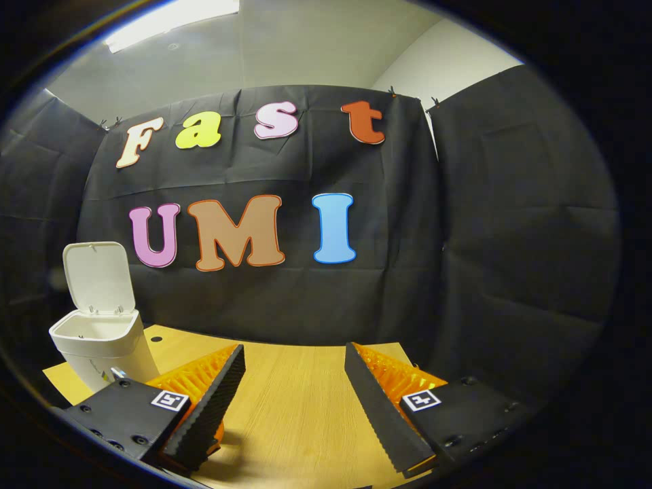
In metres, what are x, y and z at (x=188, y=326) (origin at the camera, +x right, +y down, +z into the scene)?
(-0.585, 0.392, 0.767)

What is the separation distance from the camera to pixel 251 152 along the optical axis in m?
0.80

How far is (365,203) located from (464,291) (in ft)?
1.80

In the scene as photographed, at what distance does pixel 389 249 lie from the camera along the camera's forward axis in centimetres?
81.9

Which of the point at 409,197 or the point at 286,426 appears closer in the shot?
the point at 286,426

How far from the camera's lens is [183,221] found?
0.76 meters

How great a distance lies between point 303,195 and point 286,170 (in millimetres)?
132

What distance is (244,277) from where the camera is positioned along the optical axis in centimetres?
78.6

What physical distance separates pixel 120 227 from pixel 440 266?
1.42m

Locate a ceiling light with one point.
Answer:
(172, 15)

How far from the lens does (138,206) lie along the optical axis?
0.71m

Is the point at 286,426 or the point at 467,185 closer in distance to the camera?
the point at 286,426

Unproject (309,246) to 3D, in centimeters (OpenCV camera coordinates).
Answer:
(-5.8, 0.8, 80.3)

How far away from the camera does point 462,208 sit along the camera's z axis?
785 mm

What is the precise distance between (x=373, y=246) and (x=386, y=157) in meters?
0.42

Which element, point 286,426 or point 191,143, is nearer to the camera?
point 286,426

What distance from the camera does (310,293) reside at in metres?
0.80

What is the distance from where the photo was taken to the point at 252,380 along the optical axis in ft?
1.64
